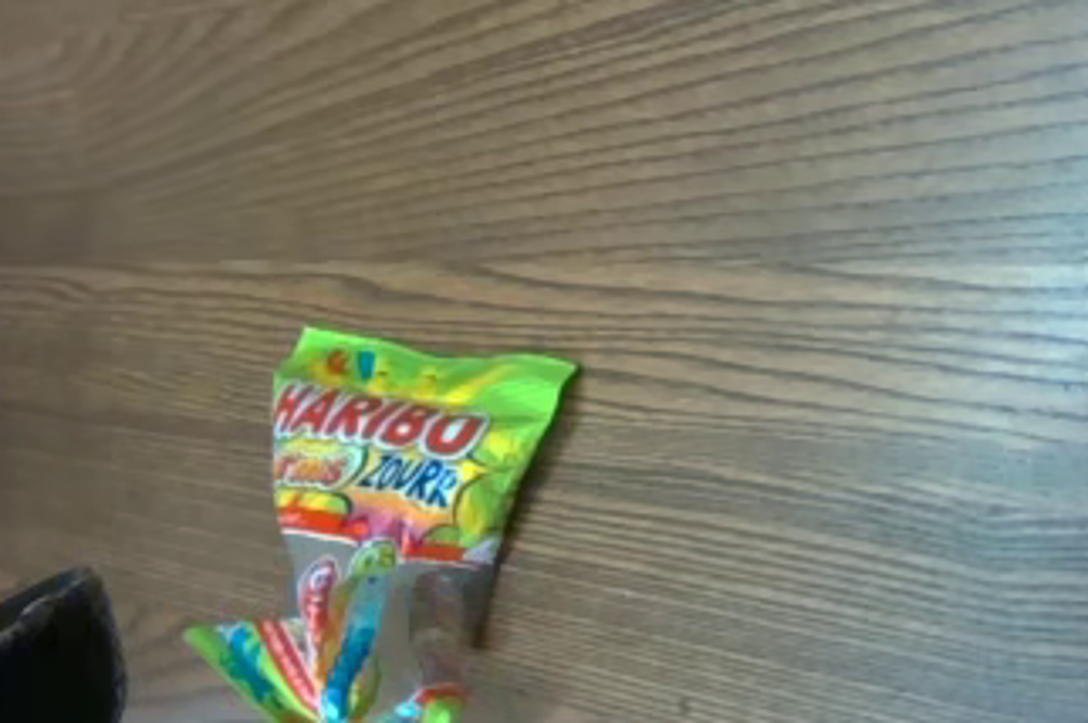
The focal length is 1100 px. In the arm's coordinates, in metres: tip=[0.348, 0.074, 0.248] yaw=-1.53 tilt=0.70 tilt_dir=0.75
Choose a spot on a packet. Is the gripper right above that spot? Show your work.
Packet: at (407, 427)
Going straight down, the gripper lands at: (1067, 414)
Error right in the picture ≈ -0.224 m
Error up in the picture ≈ -0.013 m
Picture right, in the arm's axes = (cos(yaw), sin(yaw)) = (cos(-1.53), sin(-1.53)) = (0.041, -0.999)
Picture up, in the arm's axes = (-sin(yaw), cos(yaw)) = (0.999, 0.041)
Move = error right × picture right + error up × picture up = -0.224 × (0.041, -0.999) + (-0.013) × (0.999, 0.041) = (-0.022, 0.223) m
Goal = tip + move = (0.348, 0.074) + (-0.022, 0.223) = (0.326, 0.297) m
Length of the move = √((-0.022)² + 0.223²) = 0.224 m
Lined up (within 0.02 m)? 0.224 ≥ 0.02, so no
